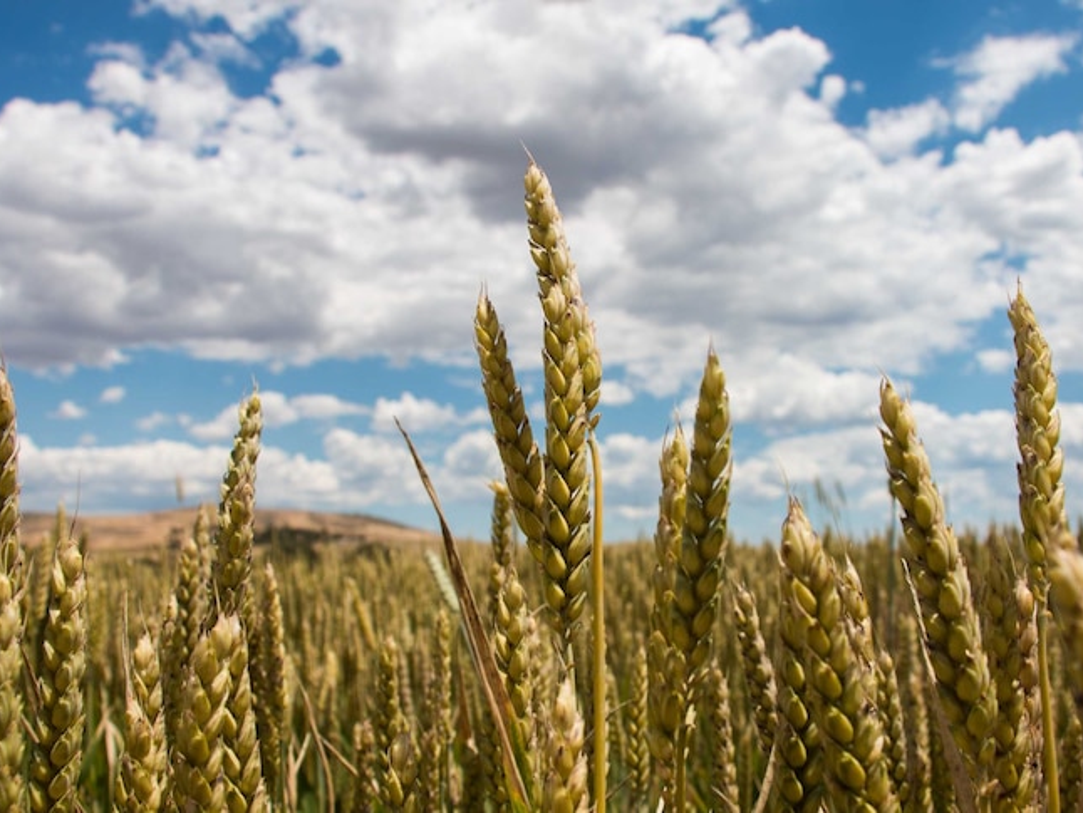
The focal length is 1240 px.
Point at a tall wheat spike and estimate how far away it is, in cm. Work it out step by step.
Location: (564, 411)
Opposite edges: (533, 163), (570, 662)
Span in the image = sqrt((570 - 533)^2 + (662 - 163)^2) = 500 px
Physical span ≈ 10.0 cm
Depth = focal length * physical span / span in the image = 1240 * 10.0 / 500 = 24.8 cm
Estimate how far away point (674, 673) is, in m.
0.231
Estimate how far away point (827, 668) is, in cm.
21.1
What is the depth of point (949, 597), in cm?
22.7
